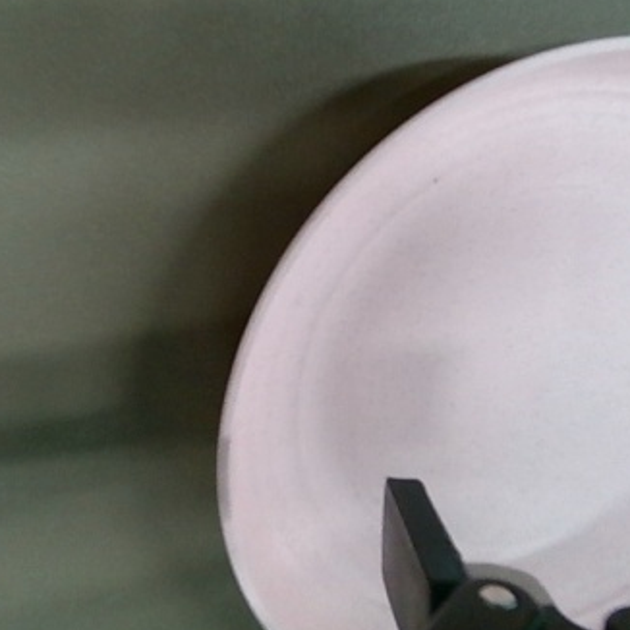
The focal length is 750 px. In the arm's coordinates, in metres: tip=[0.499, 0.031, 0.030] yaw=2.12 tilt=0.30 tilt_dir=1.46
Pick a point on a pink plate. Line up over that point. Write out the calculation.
Pink plate: at (561, 310)
Spot straight below the gripper: (158, 445)
Gap right in the image ≈ 0.115 m
Gap up in the image ≈ 0.028 m
Image right, in the arm's axes = (cos(yaw), sin(yaw)) = (cos(2.12), sin(2.12)) = (-0.522, 0.853)
Image up, in the arm's axes = (-sin(yaw), cos(yaw)) = (-0.853, -0.522)
Move = gap right × image right + gap up × image up = 0.115 × (-0.522, 0.853) + 0.028 × (-0.853, -0.522) = (-0.084, 0.083) m
New position = tip + move = (0.499, 0.031) + (-0.084, 0.083) = (0.415, 0.114) m
Distance to move = √((-0.084)² + 0.083²) = 0.118 m
Lined up before the move (within 0.02 m)? 0.118 ≥ 0.02, so no
